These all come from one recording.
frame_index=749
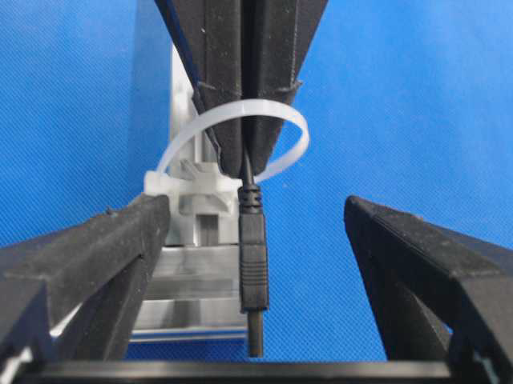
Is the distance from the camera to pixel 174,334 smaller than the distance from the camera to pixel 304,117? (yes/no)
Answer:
yes
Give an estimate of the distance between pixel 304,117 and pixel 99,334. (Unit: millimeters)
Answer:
roughly 161 millimeters
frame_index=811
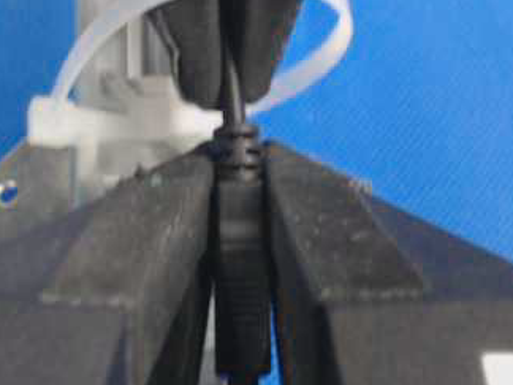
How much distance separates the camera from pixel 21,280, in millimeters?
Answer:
roughly 82 millimeters
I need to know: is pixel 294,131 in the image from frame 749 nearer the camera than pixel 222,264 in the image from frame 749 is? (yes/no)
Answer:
no
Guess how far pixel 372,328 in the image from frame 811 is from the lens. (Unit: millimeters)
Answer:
roughly 73 millimeters
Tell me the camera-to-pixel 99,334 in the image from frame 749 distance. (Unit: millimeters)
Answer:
roughly 114 millimeters
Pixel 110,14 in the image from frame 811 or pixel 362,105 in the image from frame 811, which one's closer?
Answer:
pixel 110,14 in the image from frame 811
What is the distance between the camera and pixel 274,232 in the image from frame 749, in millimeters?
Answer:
roughly 222 millimeters
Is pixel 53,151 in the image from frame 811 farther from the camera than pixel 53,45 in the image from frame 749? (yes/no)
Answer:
no
